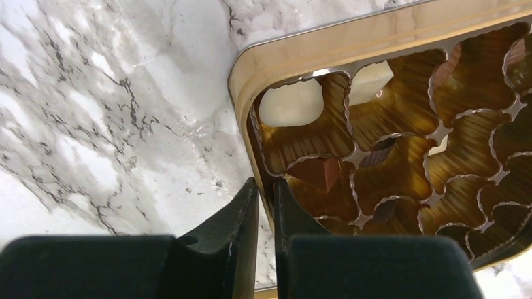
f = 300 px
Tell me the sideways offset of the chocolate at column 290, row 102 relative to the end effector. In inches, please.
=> 0.5 inches to the right.
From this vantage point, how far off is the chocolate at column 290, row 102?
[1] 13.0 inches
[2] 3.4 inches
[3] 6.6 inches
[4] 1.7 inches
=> 3
